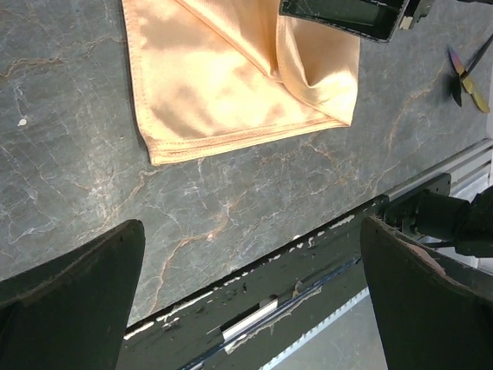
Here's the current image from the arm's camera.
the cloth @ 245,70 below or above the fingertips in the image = above
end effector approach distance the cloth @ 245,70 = 18 centimeters
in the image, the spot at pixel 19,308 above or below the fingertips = below
